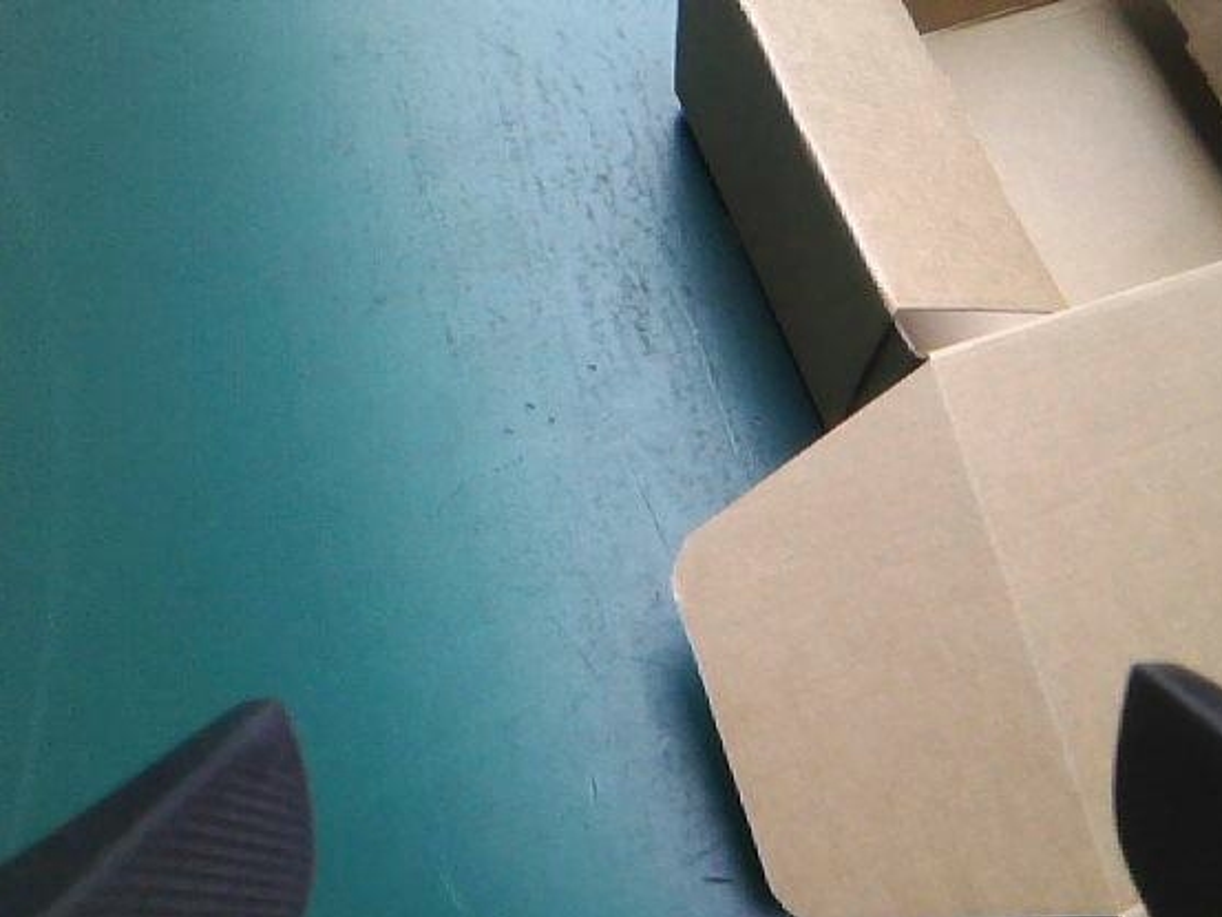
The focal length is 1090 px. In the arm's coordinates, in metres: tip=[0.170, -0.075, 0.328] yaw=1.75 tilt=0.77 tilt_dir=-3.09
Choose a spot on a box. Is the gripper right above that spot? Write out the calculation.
Box: pixel (942, 171)
Where the gripper would land: (609, 879)
Offset right in the image ≈ 0.112 m
Offset up in the image ≈ 0.229 m
Image right, in the arm's axes = (cos(yaw), sin(yaw)) = (cos(1.75), sin(1.75)) = (-0.178, 0.984)
Image up, in the arm's axes = (-sin(yaw), cos(yaw)) = (-0.984, -0.178)
Move = offset right × image right + offset up × image up = 0.112 × (-0.178, 0.984) + 0.229 × (-0.984, -0.178) = (-0.245, 0.069) m
Goal = tip + move = (0.170, -0.075) + (-0.245, 0.069) = (-0.075, -0.006) m
Length of the move = √((-0.245)² + 0.069²) = 0.255 m
Lined up (within 0.02 m)? 0.255 ≥ 0.02, so no
